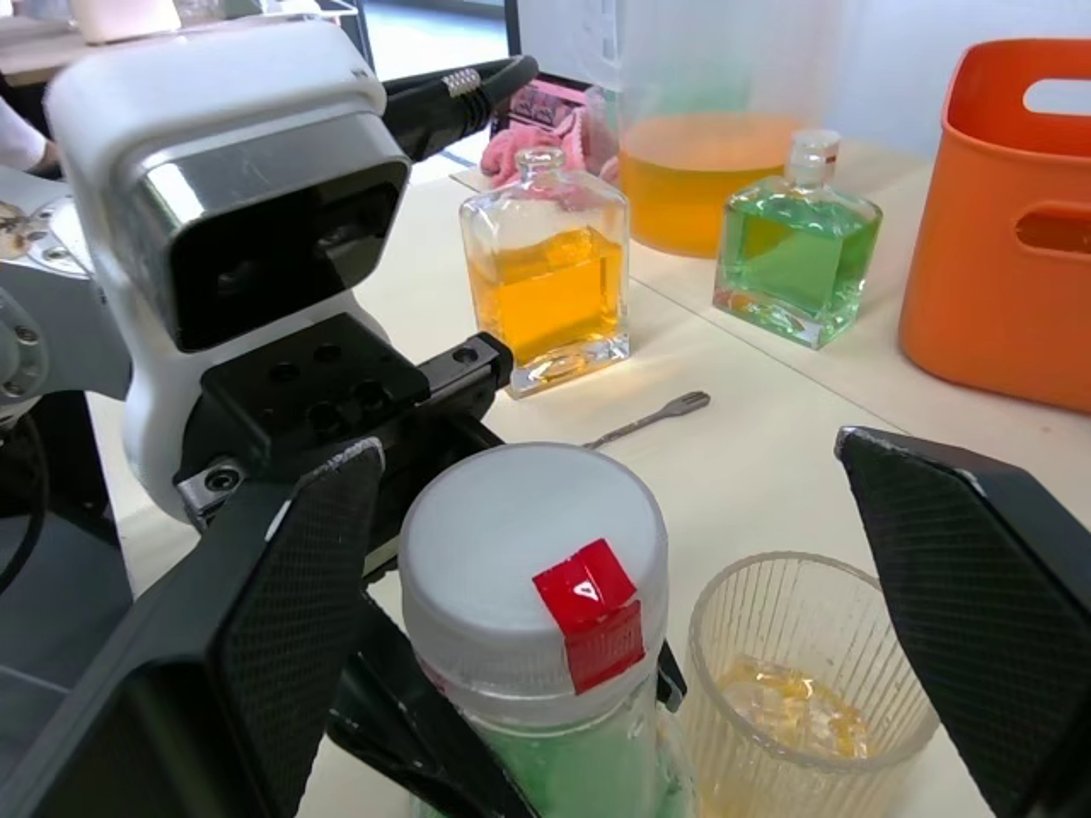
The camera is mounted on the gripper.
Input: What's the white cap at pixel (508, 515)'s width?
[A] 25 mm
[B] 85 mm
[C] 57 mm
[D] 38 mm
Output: D
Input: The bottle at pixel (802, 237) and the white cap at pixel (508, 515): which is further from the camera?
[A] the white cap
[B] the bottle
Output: B
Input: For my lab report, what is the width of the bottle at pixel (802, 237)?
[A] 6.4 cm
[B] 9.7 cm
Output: B
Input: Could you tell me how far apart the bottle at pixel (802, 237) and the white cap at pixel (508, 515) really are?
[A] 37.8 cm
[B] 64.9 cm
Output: A
